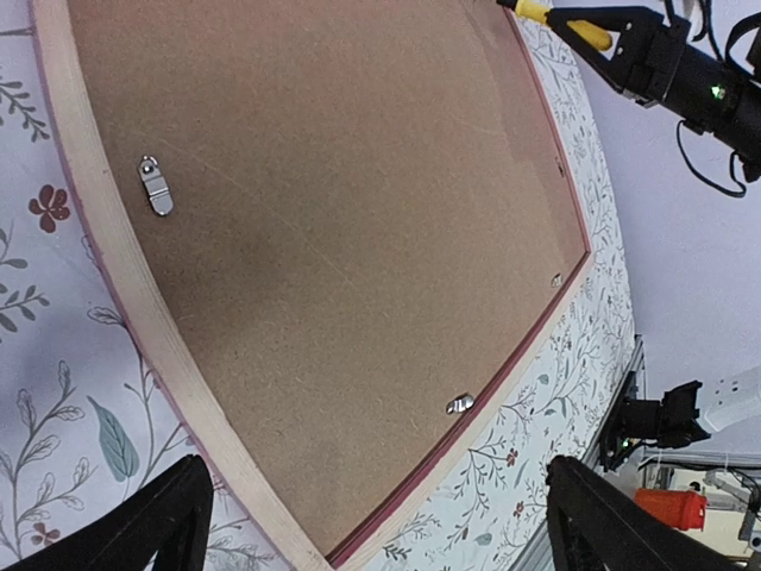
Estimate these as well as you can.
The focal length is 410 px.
Imagine a barrier running down the right edge of the frame. Which would be nearer to it sideways, the small metal clip near x=151, y=177 or the yellow-handled screwdriver near x=598, y=38? -> the yellow-handled screwdriver
If the yellow-handled screwdriver near x=598, y=38 and the small metal clip near x=151, y=177 swapped places, would the yellow-handled screwdriver near x=598, y=38 end up closer to the camera than it is now? -> yes
Towing the yellow-handled screwdriver near x=598, y=38 and the small metal clip near x=151, y=177 away from the lens together, is the small metal clip near x=151, y=177 the trailing one? -> yes
Would a small leftward shift of the gripper, as seen by the wrist camera, take it away from or toward the yellow-handled screwdriver near x=598, y=38? -> away from
